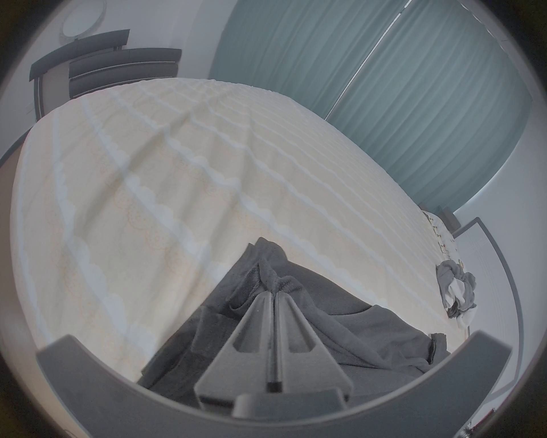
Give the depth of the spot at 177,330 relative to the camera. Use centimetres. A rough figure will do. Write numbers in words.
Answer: Seven centimetres.
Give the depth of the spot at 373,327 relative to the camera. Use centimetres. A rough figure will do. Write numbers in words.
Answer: Twelve centimetres.
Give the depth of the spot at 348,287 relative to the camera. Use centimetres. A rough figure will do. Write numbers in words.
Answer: Fifteen centimetres.
